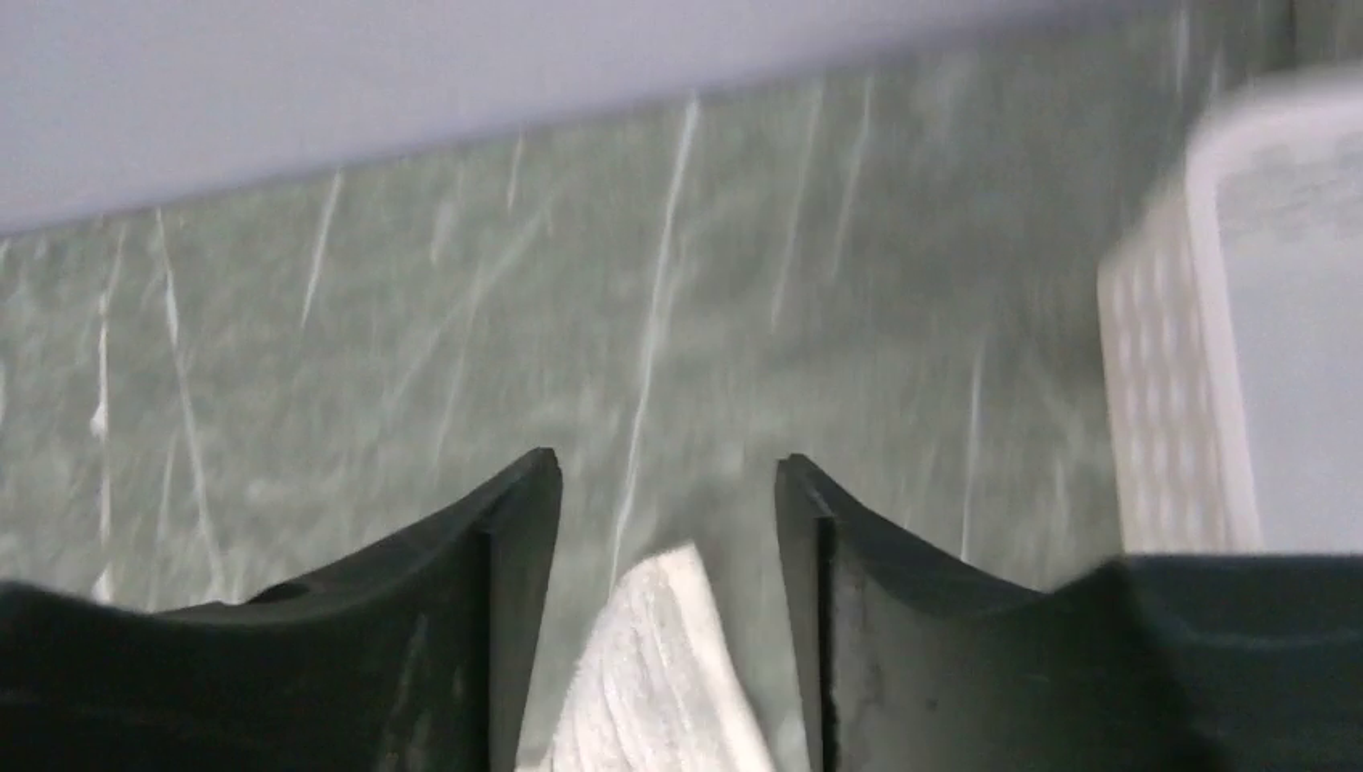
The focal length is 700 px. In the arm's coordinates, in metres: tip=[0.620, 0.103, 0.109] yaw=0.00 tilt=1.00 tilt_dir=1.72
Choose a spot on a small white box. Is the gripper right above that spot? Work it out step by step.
Small white box: at (1199, 365)
Spot straight below the gripper: (739, 468)
Error right in the image ≈ 0.110 m
Error up in the image ≈ 0.022 m
Image right, in the arm's axes = (cos(yaw), sin(yaw)) = (cos(0.00), sin(0.00)) = (1.000, 0.000)
Image up, in the arm's axes = (-sin(yaw), cos(yaw)) = (0.000, 1.000)
Move = error right · image right + error up · image up = 0.110 · (1.000, 0.000) + 0.022 · (0.000, 1.000) = (0.110, 0.022) m
Goal = tip + move = (0.620, 0.103) + (0.110, 0.022) = (0.730, 0.125) m
Distance to move = √(0.110² + 0.022²) = 0.112 m
Lined up (within 0.02 m)? 0.112 ≥ 0.02, so no
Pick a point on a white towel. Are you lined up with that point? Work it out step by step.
White towel: at (654, 716)
Spot straight below the gripper: (739, 468)
Error right in the image ≈ -0.030 m
Error up in the image ≈ -0.086 m
Image right, in the arm's axes = (cos(yaw), sin(yaw)) = (cos(0.00), sin(0.00)) = (1.000, 0.000)
Image up, in the arm's axes = (-sin(yaw), cos(yaw)) = (0.000, 1.000)
Move = error right · image right + error up · image up = -0.030 · (1.000, 0.000) + (-0.086) · (0.000, 1.000) = (-0.030, -0.086) m
Goal = tip + move = (0.620, 0.103) + (-0.030, -0.086) = (0.590, 0.017) m
Distance to move = √((-0.030)² + (-0.086)²) = 0.091 m
Lined up (within 0.02 m)? 0.091 ≥ 0.02, so no
